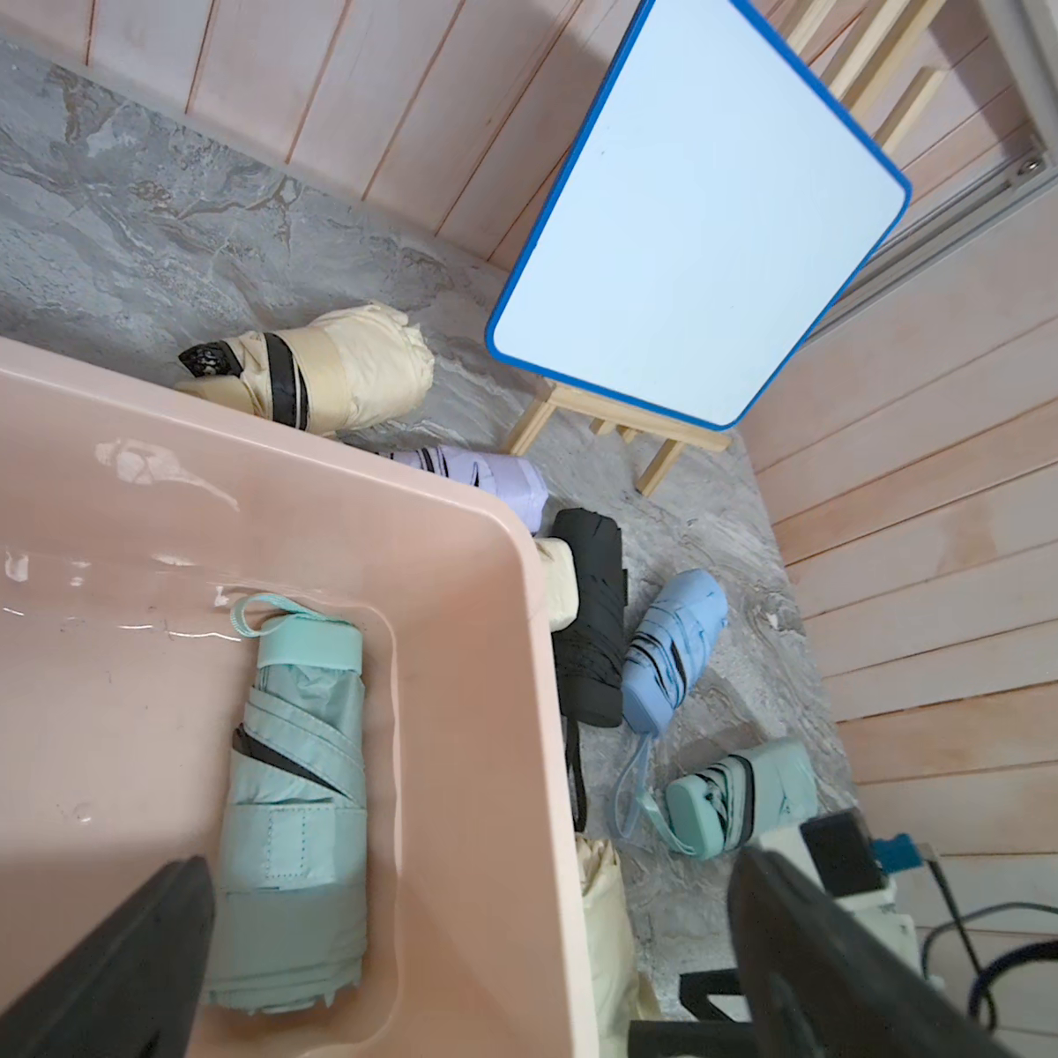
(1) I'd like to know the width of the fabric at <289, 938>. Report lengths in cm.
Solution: 5.9 cm
